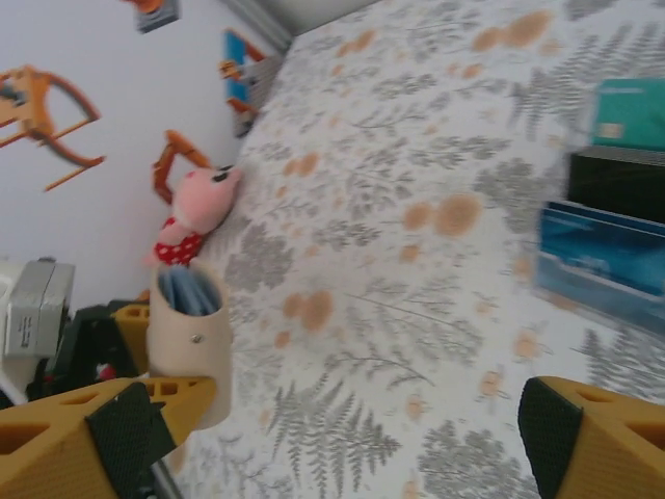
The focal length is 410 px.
Estimate how far from the lens the card holder at [187, 342] is. A rough figure will do.
~247 mm.
How much more remote from the camera is point [193, 235] than point [430, 389]? A rough figure will do.
~347 mm.
From the camera's viewpoint, is point [163, 199] closer in than point [527, 233]?
No.
